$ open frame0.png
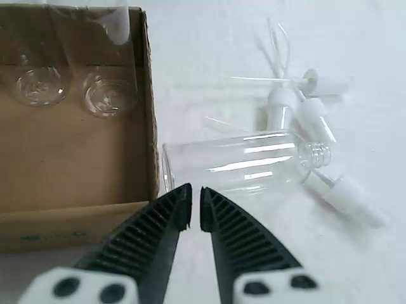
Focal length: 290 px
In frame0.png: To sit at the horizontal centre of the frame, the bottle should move left.
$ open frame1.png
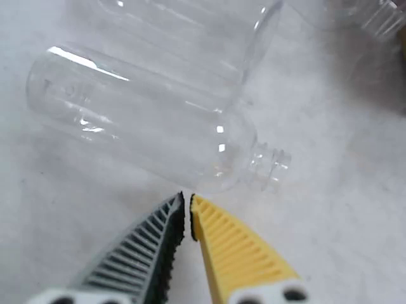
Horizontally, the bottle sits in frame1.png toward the left.
